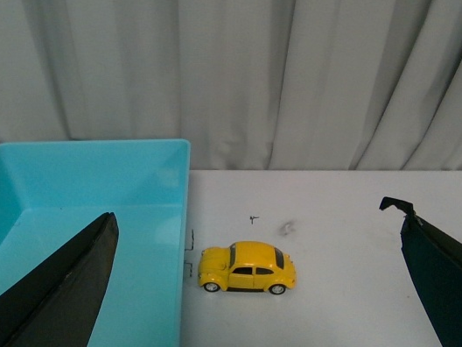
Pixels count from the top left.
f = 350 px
The jaws are nearer to one of the teal box at (55,215) and the toy at (248,267), namely the toy.
